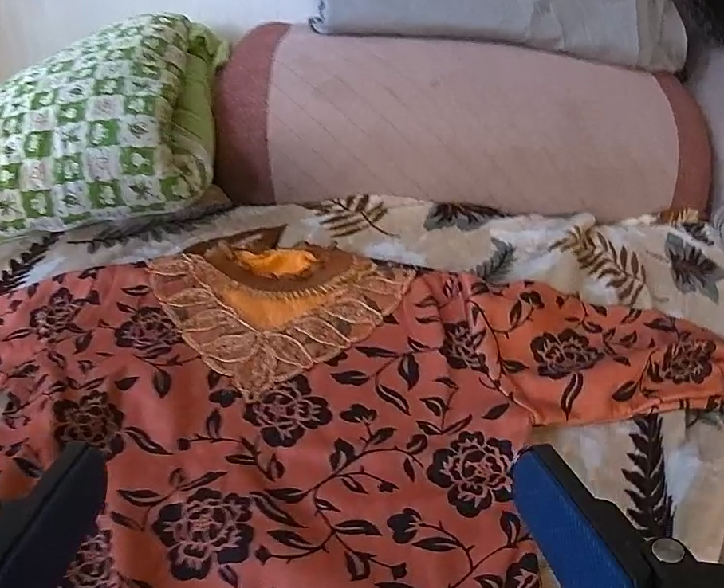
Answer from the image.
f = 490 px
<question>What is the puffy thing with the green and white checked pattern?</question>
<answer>A pillow or folded bedding</answer>
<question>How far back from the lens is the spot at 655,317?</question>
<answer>About 46.2 cm</answer>
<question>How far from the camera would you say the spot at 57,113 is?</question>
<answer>About 51.8 cm</answer>
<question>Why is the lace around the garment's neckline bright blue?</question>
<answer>It isn't blue; it's tan-gold.</answer>
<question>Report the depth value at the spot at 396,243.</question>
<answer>About 59.1 cm</answer>
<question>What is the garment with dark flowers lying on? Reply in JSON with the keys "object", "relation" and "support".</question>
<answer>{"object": "garment with dark flowers", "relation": "on", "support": "cream leaf-patterned cloth"}</answer>
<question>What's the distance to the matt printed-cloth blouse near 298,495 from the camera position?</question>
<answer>About 33.0 cm</answer>
